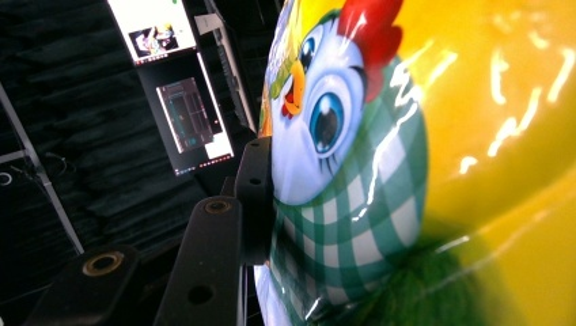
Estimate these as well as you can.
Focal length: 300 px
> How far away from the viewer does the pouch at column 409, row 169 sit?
0.05 m
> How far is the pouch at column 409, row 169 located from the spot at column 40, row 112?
2.60 m
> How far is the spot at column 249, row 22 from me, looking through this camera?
1.14 m
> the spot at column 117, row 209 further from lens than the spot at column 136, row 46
Yes
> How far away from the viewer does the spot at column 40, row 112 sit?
1.98 m
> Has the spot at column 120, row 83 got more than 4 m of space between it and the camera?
No
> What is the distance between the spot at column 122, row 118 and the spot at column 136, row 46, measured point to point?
0.70 m
